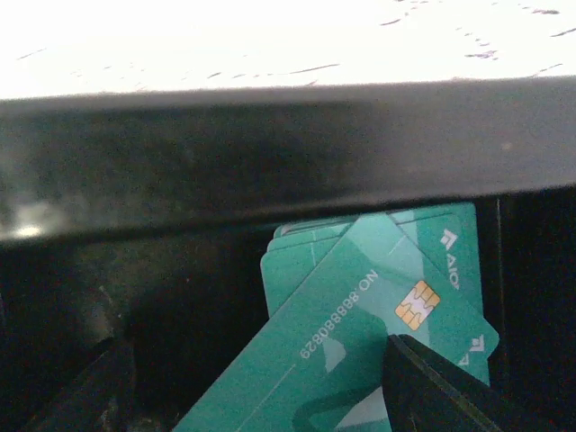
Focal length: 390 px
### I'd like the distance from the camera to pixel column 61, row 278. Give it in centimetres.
About 9.0 cm

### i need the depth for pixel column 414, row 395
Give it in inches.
About 3.3 in

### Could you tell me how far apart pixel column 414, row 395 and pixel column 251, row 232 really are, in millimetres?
About 53 mm

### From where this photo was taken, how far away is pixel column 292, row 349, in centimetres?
About 9.4 cm

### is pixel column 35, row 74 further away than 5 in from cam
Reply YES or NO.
NO

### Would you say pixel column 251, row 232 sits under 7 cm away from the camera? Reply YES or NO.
NO

